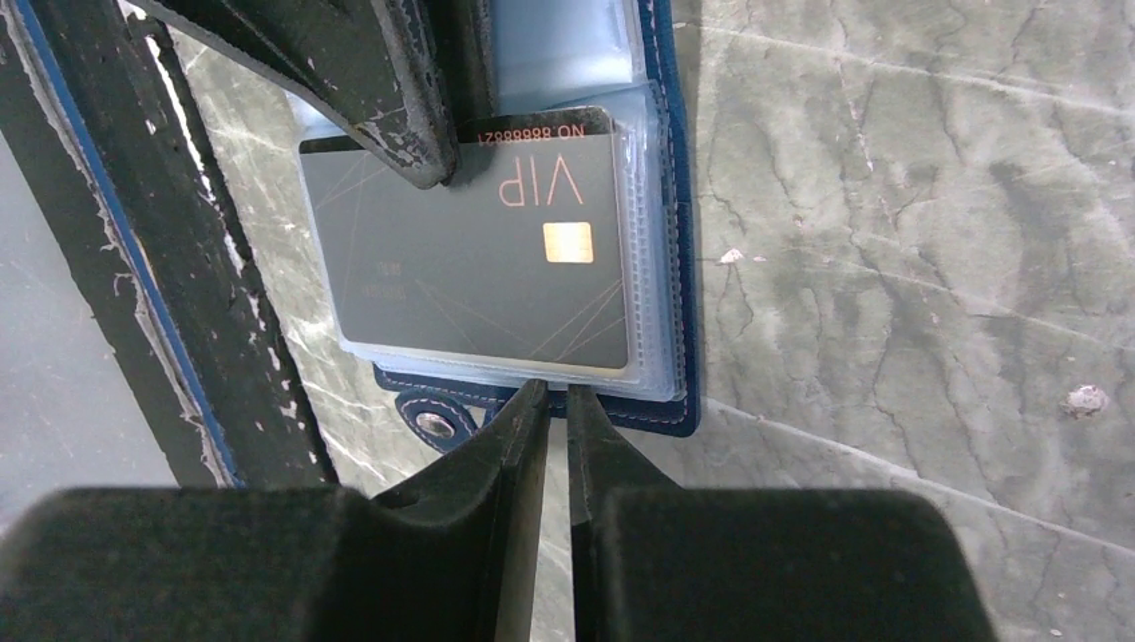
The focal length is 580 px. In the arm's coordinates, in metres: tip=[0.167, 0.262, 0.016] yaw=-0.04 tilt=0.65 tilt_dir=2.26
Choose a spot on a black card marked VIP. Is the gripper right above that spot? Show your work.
Black card marked VIP: pixel (483, 261)
Spot straight below the gripper: (569, 378)
Gap right in the picture ≈ -0.015 m
Gap up in the picture ≈ 0.033 m
Picture right, in the arm's axes = (cos(yaw), sin(yaw)) = (cos(-0.04), sin(-0.04)) = (0.999, -0.040)
Picture up, in the arm's axes = (-sin(yaw), cos(yaw)) = (0.040, 0.999)
Move = gap right * picture right + gap up * picture up = -0.015 * (0.999, -0.040) + 0.033 * (0.040, 0.999) = (-0.014, 0.034) m
Target = tip + move = (0.167, 0.262) + (-0.014, 0.034) = (0.153, 0.296) m
Distance to move = sqrt((-0.014)^2 + 0.034^2) = 0.037 m
Lined up (within 0.02 m)? 0.037 >= 0.02, so no
